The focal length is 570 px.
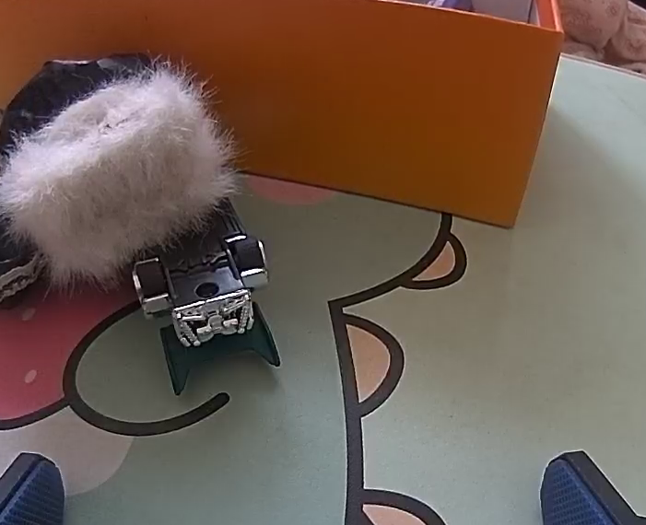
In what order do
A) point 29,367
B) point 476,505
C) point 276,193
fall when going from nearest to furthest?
1. point 476,505
2. point 29,367
3. point 276,193

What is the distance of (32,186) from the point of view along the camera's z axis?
0.11 m

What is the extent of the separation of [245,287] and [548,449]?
3.04 inches

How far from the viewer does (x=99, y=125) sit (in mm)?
124

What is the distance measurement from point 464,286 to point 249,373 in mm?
64

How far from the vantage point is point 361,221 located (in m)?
0.17

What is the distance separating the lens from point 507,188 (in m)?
0.16

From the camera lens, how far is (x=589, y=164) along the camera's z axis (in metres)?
0.21

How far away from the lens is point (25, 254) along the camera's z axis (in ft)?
0.43

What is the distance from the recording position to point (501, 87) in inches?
5.59

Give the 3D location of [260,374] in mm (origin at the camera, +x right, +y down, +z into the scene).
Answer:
(-15, 26, 132)

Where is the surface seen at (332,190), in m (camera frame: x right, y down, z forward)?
(0.003, -0.024, 0.185)

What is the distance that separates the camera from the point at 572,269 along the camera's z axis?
16.2 centimetres

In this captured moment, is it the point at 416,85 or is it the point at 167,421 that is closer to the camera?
the point at 167,421

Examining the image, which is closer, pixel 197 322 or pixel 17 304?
pixel 197 322

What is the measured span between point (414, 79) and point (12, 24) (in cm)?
14.2

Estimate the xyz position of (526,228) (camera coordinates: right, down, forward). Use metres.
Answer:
(0.065, -0.011, 0.175)

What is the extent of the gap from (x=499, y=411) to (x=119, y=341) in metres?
0.10

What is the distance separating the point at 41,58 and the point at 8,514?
0.16 meters

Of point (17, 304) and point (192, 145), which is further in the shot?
point (17, 304)

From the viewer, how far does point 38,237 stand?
0.11 meters

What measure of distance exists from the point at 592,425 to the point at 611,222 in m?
0.09

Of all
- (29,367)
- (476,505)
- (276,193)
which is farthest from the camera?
(276,193)
